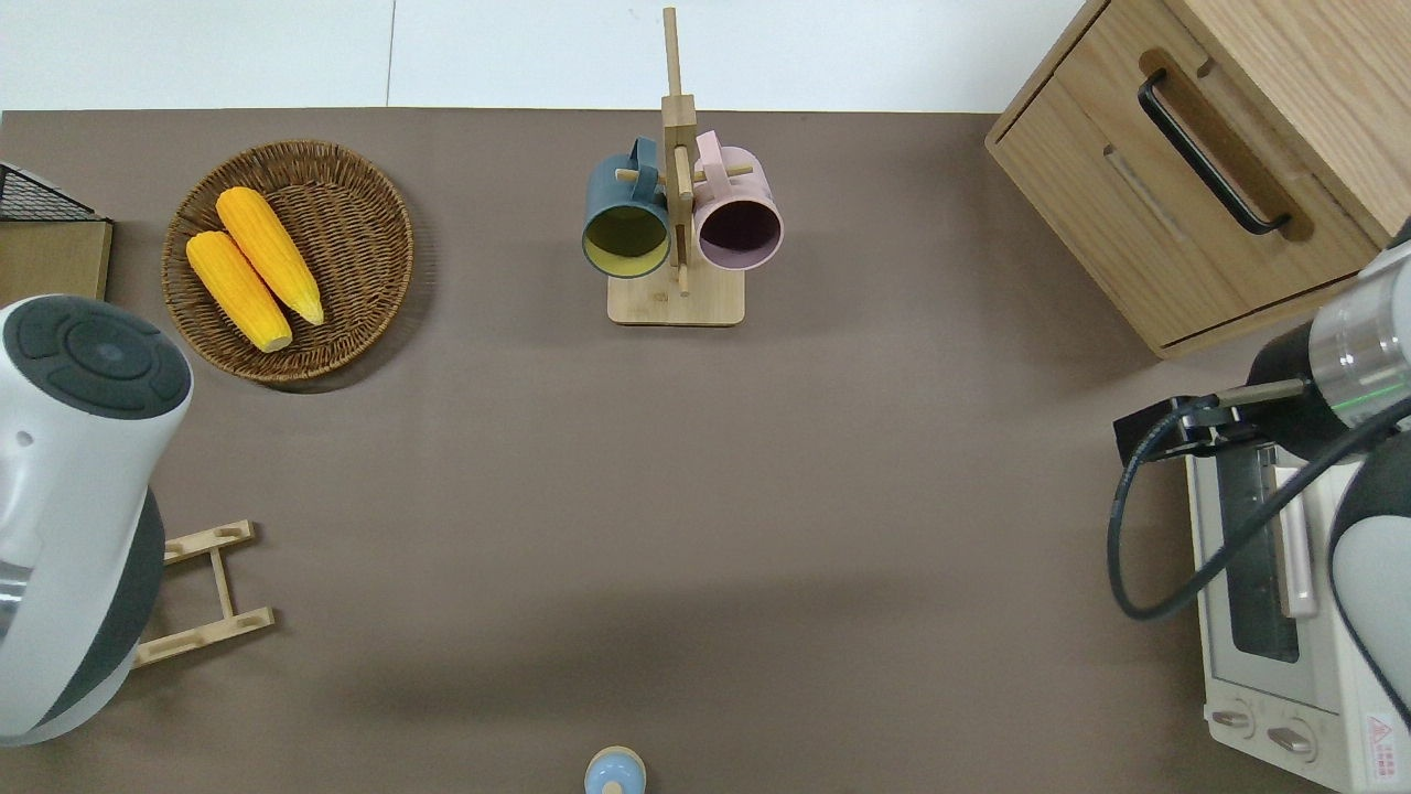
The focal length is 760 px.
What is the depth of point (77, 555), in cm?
30.5
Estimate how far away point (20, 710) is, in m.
0.296
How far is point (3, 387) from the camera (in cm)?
29.7
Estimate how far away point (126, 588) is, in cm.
32.3
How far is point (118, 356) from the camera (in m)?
0.329
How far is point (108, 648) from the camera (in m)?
0.315
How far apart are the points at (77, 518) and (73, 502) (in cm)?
0.7
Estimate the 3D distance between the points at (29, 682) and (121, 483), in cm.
7.9
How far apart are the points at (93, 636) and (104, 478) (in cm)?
6.3
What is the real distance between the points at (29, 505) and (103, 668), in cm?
7.5
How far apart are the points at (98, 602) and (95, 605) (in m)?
0.002
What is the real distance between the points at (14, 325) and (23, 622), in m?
0.116
